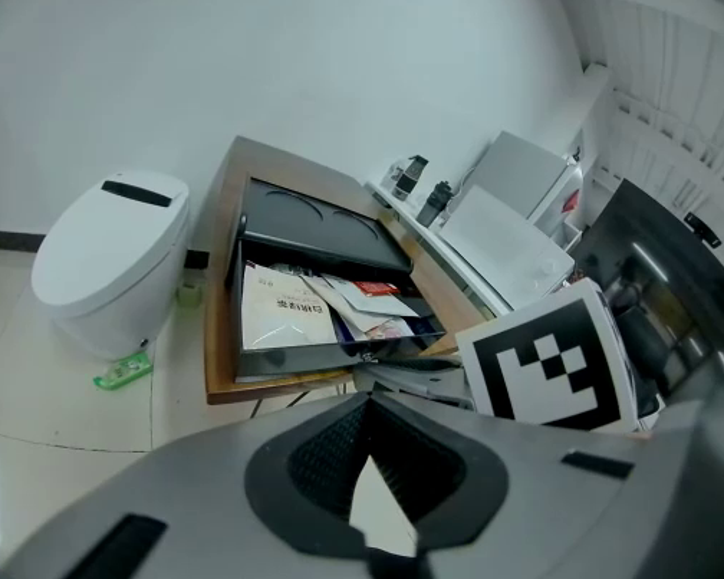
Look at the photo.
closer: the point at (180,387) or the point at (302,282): The point at (302,282)
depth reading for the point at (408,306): 12in
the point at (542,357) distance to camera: 3in
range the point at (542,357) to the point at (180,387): 39in
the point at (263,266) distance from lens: 9in
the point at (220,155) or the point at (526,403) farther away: The point at (220,155)
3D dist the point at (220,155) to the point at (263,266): 35in
